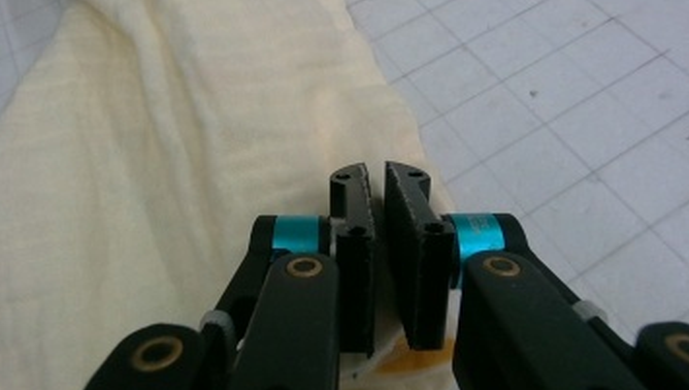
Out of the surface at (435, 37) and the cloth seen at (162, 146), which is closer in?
cloth seen at (162, 146)
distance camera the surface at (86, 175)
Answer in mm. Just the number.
131
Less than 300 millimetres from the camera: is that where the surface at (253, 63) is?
yes
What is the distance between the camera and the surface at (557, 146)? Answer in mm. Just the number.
124
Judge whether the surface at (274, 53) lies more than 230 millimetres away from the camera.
no
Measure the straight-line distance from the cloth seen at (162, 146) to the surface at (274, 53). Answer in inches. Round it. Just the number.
2
